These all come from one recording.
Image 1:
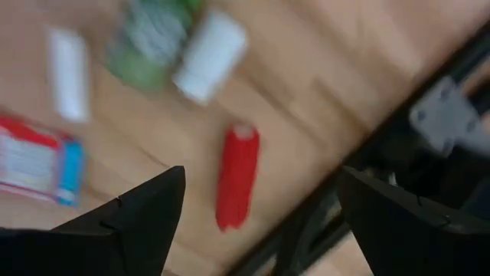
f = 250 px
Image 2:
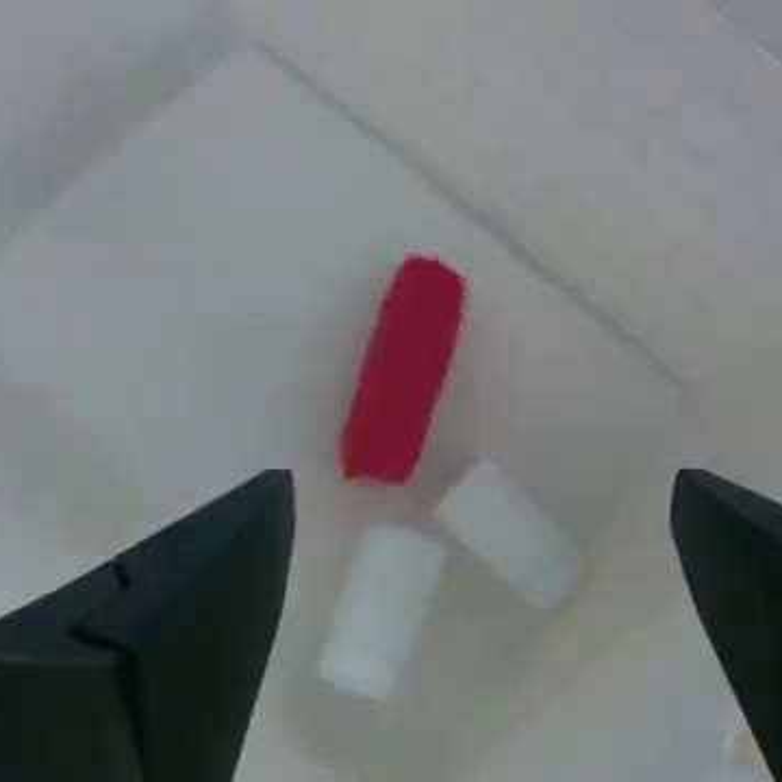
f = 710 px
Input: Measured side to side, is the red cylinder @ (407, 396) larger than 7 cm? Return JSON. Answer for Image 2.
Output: {"answer": false}
